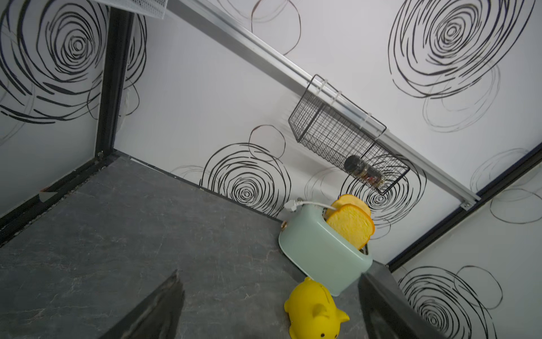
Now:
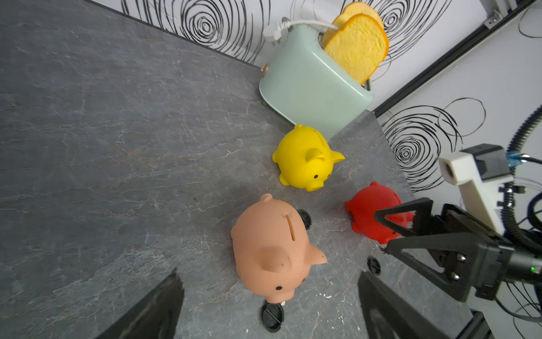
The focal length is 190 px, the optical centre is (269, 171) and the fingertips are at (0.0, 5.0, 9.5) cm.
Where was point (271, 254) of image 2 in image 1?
out of view
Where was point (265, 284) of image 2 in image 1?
out of view
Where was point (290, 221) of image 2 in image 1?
out of view
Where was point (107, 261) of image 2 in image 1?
out of view
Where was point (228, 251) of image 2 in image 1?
out of view
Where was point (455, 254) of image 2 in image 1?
out of view
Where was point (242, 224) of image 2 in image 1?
out of view
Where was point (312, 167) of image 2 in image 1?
[318, 325]
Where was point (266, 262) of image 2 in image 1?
out of view
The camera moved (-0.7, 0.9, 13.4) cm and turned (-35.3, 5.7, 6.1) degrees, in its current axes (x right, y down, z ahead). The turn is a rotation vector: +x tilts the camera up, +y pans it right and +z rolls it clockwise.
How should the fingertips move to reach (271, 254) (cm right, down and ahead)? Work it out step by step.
Same point in image 1: out of view, so can't triangulate
Depth by eye ≈ 20.9 cm
Right of the camera ≈ 0.3 cm
Down from the camera ≈ 8.6 cm
From the fingertips = (right, down, depth) − fingertips = (0.3, 8.6, 20.9) − (0.0, 5.0, 9.5) = (0.3, 3.6, 11.4) cm
If I closed now, would that point be between the fingertips? no
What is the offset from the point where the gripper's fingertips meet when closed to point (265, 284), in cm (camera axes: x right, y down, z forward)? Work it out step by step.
Same point in image 1: out of view, so can't triangulate
Depth by eye ≈ 21.8 cm
Right of the camera ≈ -0.4 cm
Down from the camera ≈ 12.2 cm
From the fingertips = (right, down, depth) − fingertips = (-0.4, 12.2, 21.8) − (0.0, 5.0, 9.5) = (-0.4, 7.2, 12.3) cm
If I closed now, would that point be between the fingertips? no
